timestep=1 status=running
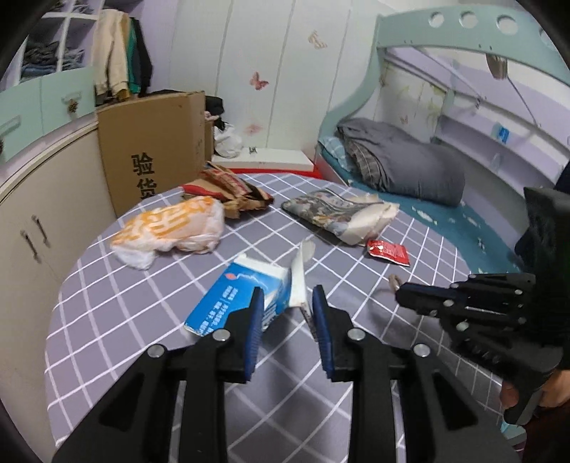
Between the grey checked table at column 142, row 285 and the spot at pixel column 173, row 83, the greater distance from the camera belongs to the spot at pixel column 173, row 83.
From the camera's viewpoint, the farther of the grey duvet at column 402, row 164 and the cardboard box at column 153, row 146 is the grey duvet.
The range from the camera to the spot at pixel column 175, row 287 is 0.186 m.
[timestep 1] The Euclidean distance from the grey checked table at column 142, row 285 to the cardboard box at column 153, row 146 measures 0.768 m.
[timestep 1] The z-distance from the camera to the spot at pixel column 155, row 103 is 0.589 m.
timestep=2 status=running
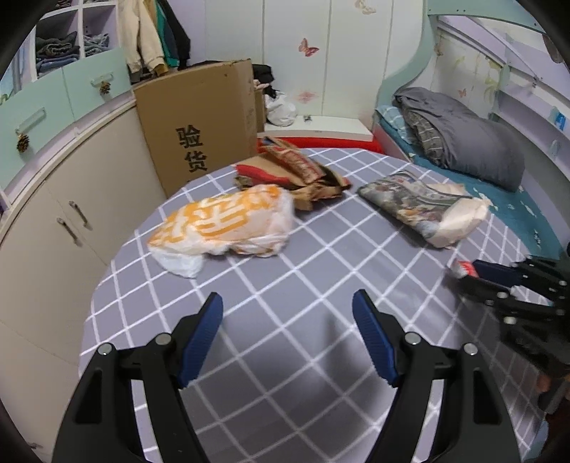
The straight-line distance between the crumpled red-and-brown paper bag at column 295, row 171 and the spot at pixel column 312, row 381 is 0.191 m.
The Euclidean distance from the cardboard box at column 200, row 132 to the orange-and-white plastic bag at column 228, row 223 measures 0.759 m.
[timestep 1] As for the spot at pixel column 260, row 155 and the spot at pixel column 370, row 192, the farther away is the spot at pixel column 260, row 155.
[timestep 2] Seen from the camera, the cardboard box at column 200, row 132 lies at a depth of 0.738 m.
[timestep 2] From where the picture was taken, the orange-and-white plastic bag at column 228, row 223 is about 0.165 m away.
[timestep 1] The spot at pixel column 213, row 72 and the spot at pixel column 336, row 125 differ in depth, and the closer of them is the spot at pixel column 213, row 72.
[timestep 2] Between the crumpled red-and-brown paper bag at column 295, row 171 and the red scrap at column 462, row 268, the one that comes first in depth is the red scrap.
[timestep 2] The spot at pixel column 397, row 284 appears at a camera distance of 0.170 m.
